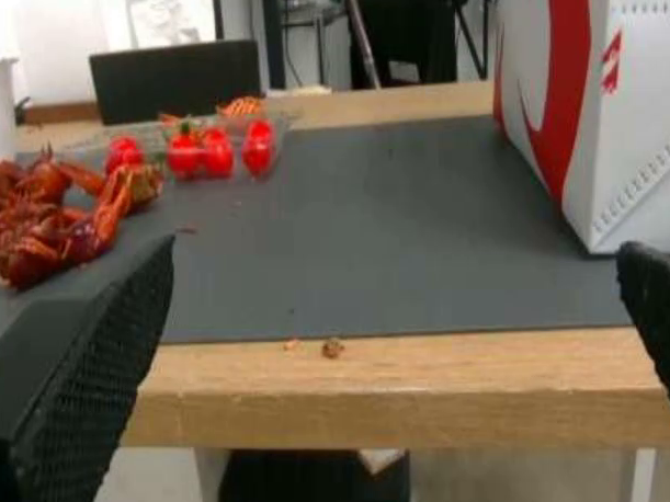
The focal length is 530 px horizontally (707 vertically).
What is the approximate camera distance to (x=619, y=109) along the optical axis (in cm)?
26.6

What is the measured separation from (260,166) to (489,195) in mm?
216

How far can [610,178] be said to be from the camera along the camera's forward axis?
27.6 cm

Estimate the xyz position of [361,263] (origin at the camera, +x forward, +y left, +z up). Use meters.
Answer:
(0.323, -0.016, -0.006)

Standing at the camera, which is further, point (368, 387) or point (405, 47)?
point (405, 47)

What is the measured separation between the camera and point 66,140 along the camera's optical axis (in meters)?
0.762

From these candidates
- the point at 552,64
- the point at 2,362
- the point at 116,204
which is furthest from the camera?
the point at 116,204

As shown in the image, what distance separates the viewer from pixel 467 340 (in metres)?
0.245

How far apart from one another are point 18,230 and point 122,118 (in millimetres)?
502

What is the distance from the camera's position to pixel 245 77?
31.44 inches

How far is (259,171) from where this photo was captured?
19.84 inches

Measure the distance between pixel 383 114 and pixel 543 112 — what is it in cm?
33.0

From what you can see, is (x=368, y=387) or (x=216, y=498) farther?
(x=216, y=498)

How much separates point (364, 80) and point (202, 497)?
2028 mm

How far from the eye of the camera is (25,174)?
1.588 feet

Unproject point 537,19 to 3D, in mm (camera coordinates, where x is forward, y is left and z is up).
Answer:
(349, -135, 116)

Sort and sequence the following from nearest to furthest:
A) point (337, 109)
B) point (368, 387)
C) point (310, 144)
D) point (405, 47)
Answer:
point (368, 387)
point (310, 144)
point (337, 109)
point (405, 47)

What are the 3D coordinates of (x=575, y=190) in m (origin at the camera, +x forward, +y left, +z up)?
(0.303, -0.138, 0.026)

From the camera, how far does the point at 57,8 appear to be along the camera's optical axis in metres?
0.877

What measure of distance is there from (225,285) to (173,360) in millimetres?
66

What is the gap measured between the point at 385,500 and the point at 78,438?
1195mm

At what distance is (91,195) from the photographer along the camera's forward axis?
45.7cm

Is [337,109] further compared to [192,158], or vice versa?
[337,109]
